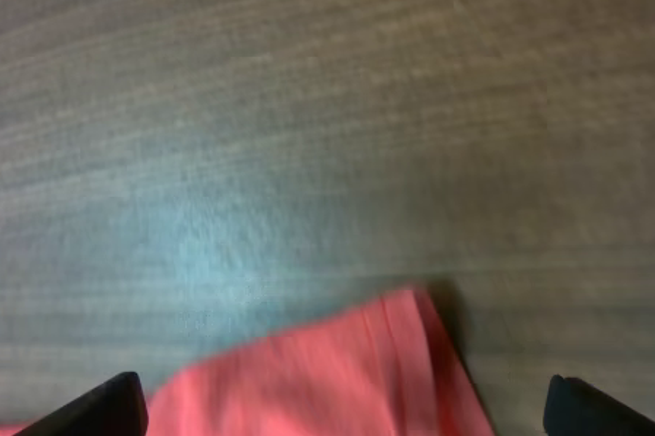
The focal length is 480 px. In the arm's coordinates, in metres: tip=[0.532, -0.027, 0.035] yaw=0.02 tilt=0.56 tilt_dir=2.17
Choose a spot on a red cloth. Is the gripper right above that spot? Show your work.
Red cloth: pixel (336, 406)
Spot straight below the gripper: (405, 351)
Gap right in the image ≈ -0.021 m
Gap up in the image ≈ -0.019 m
Image right, in the arm's axes = (cos(yaw), sin(yaw)) = (cos(0.02), sin(0.02)) = (1.000, 0.020)
Image up, in the arm's axes = (-sin(yaw), cos(yaw)) = (-0.020, 1.000)
Move = gap right × image right + gap up × image up = -0.021 × (1.000, 0.020) + (-0.019) × (-0.020, 1.000) = (-0.021, -0.019) m
Goal = tip + move = (0.532, -0.027) + (-0.021, -0.019) = (0.511, -0.046) m
Length of the move = √((-0.021)² + (-0.019)²) = 0.028 m
Lined up (within 0.02 m)? 0.028 ≥ 0.02, so no
